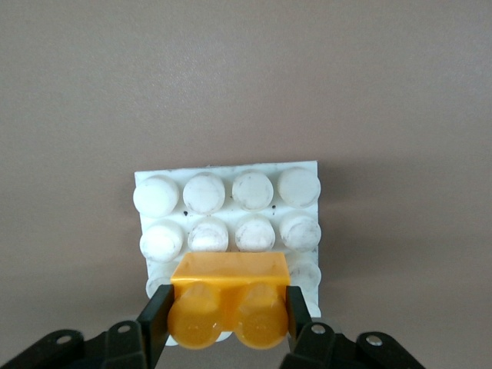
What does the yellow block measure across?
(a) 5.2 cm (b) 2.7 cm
a
